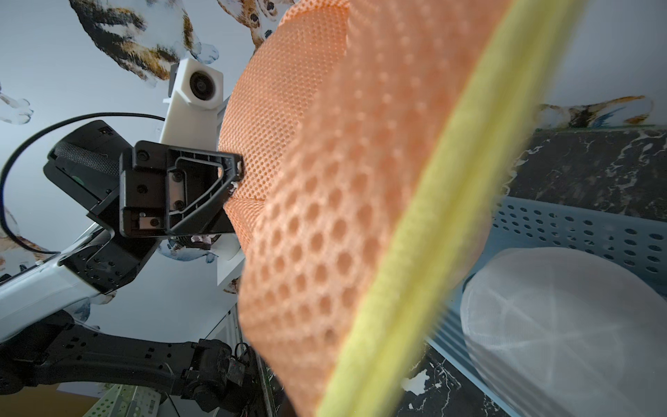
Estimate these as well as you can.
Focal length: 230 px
Input: How far away does point x=75, y=147 sit from the point where this was shot? Answer in a sentence.
Output: From the viewpoint of this photo, point x=75, y=147 is 22.2cm away.
Input: the depth at point x=294, y=65? Answer in a sentence.
Output: As far as I can tell, point x=294, y=65 is 11.6cm from the camera.
Input: I'm wondering how far point x=87, y=32 is from point x=163, y=261. Answer in a sentence.
Output: Between point x=163, y=261 and point x=87, y=32, the distance is 51.3cm.
Input: Work out how far point x=87, y=32 is from the camera's viewpoint. Answer in a sentence.
Output: Measured from the camera, point x=87, y=32 is 48.3cm away.
Input: Point x=435, y=369 and point x=163, y=261: which is further from the camera? Answer in a sentence.
Output: Comparing point x=163, y=261 and point x=435, y=369, the more distant object is point x=163, y=261.
Input: Which has the lower depth value, point x=601, y=54 or point x=113, y=268? Answer in a sentence.
Output: From the camera's viewpoint, the closer of point x=601, y=54 and point x=113, y=268 is point x=113, y=268.
Input: How far are point x=435, y=369 and point x=113, y=268 from each other? Answer in a sentence.
Output: From point x=435, y=369 to point x=113, y=268 it is 35.9cm.
Input: distance from point x=294, y=65 to point x=75, y=147? Answer in a sentence.
Output: Between point x=294, y=65 and point x=75, y=147, the distance is 24.7cm.
